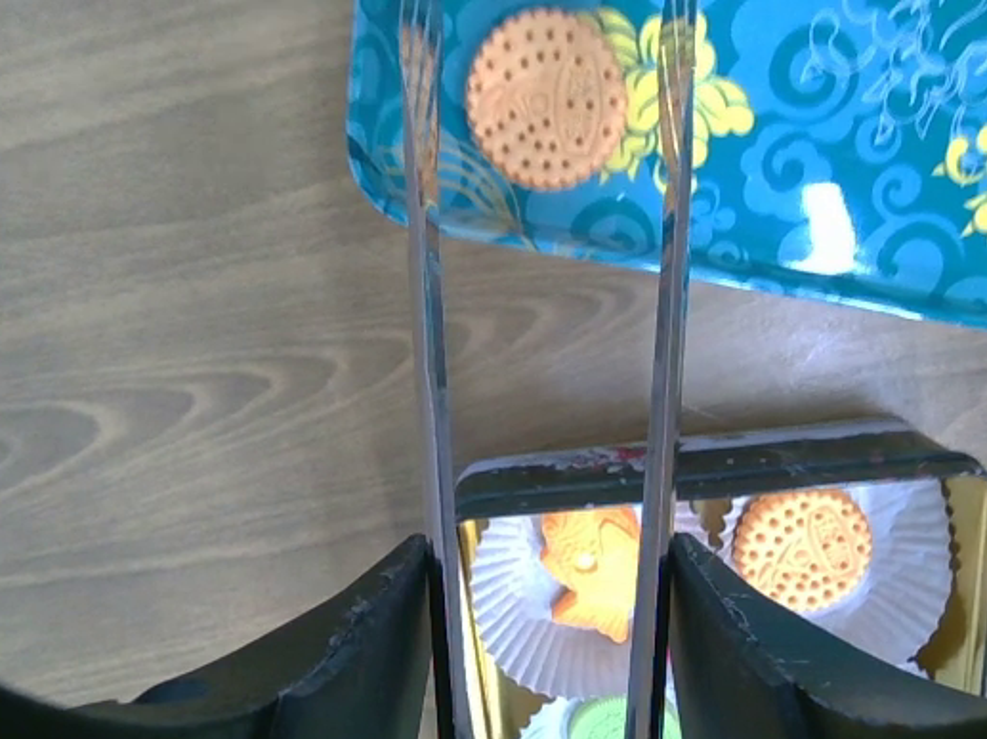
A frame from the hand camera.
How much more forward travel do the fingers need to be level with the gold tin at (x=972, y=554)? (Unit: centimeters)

4.8

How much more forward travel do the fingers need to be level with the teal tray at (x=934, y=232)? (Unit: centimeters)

13.1

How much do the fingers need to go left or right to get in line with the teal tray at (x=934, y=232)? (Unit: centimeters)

right: 12.5

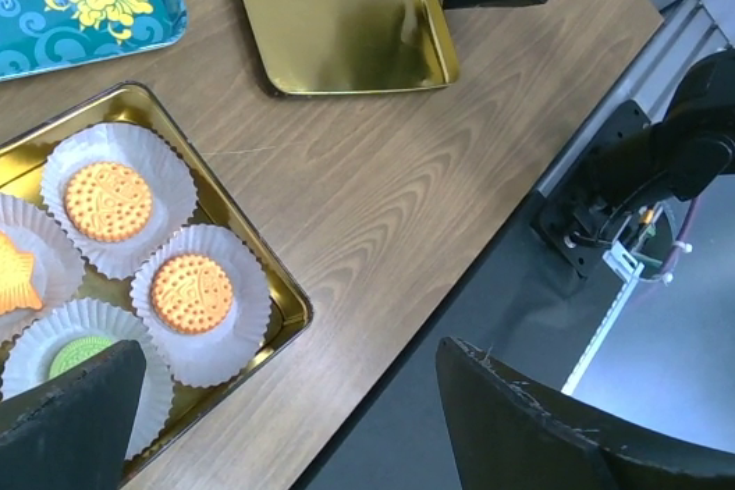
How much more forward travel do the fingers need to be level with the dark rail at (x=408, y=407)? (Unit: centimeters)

9.8

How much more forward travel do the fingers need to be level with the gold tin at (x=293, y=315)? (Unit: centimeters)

11.2

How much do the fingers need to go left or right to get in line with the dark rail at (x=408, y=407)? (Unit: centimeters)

right: 8.3

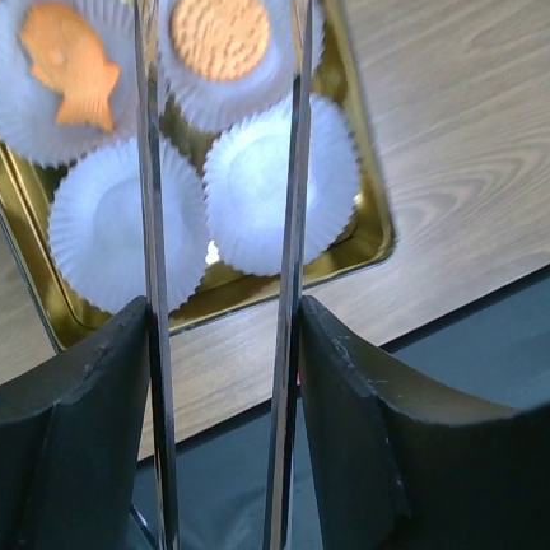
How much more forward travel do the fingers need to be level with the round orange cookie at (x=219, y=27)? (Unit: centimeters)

15.6

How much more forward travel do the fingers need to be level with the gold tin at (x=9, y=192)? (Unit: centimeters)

8.5

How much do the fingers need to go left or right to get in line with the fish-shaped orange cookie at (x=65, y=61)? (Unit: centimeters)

left: 7.4

